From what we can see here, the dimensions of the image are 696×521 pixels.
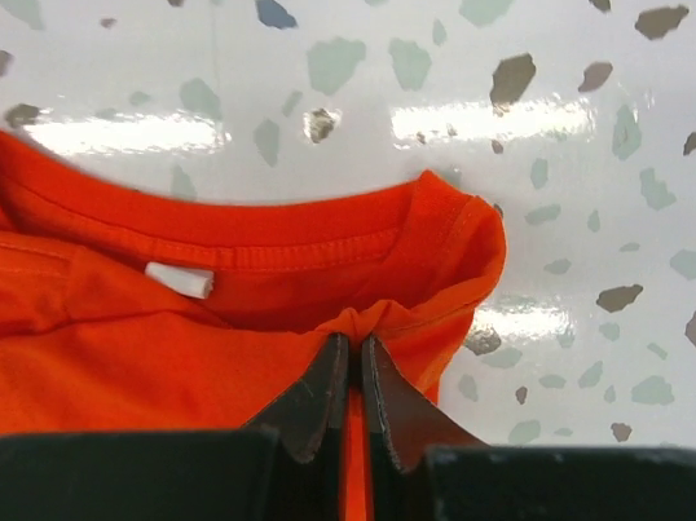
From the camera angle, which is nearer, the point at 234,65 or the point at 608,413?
the point at 234,65

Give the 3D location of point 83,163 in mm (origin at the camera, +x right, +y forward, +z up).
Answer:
(-104, 204, 38)

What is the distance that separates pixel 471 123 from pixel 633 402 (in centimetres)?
14.5

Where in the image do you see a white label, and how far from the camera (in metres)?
(179, 279), 0.206 metres

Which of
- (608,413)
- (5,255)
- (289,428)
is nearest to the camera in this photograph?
(289,428)

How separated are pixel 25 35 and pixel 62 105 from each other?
27 mm

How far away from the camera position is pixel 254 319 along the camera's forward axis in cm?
21.6

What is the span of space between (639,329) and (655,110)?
0.090 metres

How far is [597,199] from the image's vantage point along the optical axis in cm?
20.3

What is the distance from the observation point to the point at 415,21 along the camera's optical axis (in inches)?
7.50

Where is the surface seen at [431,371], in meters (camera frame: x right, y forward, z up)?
(0.030, 0.183, -0.040)

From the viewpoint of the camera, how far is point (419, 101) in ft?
0.645

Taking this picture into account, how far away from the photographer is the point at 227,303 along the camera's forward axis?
8.43 inches

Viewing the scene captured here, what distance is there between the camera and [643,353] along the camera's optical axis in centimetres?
21.8

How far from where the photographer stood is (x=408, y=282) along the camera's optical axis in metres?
0.205

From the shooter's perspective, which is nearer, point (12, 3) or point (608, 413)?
point (12, 3)

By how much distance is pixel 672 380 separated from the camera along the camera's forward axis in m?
0.220

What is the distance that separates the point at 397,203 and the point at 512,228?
48mm
